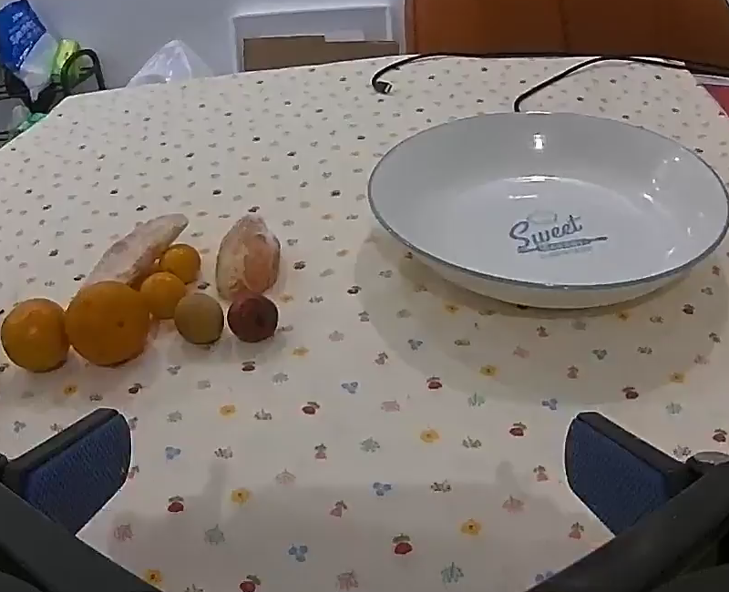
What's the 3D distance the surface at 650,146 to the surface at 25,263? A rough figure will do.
42 cm.

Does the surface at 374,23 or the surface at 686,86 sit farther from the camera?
The surface at 374,23.

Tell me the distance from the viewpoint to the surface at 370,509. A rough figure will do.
25 cm.

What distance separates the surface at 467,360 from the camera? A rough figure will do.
31 cm.

